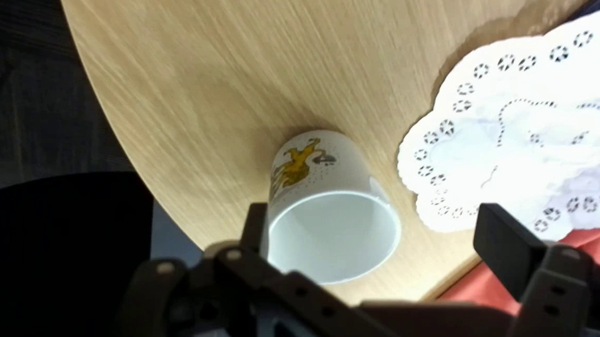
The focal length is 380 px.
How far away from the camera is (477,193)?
37.1 centimetres

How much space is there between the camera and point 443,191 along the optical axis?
14.39 inches

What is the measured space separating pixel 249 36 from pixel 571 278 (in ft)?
0.739

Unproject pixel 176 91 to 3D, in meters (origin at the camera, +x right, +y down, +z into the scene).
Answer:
(-0.089, -0.056, 0.278)

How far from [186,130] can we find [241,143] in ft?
0.143

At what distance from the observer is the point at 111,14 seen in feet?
0.786

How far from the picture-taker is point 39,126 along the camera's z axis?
43.64 inches

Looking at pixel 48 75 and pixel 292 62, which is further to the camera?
pixel 48 75

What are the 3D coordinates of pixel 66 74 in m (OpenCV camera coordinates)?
(-0.620, -0.250, 1.022)

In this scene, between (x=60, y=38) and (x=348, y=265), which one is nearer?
(x=348, y=265)

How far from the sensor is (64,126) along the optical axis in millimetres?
1116

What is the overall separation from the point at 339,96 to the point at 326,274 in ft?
0.444

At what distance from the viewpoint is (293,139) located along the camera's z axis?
0.307 meters

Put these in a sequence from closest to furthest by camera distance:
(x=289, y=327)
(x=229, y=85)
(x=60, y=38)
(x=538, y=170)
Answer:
(x=289, y=327), (x=229, y=85), (x=538, y=170), (x=60, y=38)

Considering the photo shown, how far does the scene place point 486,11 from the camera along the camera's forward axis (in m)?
0.263

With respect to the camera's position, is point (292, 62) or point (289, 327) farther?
point (292, 62)

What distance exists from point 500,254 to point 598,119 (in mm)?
256

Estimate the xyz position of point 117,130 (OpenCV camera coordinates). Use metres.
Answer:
(-0.138, -0.029, 0.290)

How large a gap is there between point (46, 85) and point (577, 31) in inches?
45.96

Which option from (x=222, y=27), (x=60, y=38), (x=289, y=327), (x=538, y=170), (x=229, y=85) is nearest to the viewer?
(x=289, y=327)

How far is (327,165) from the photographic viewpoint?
0.844 ft

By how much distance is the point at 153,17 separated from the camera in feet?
0.799

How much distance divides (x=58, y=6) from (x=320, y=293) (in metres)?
1.092
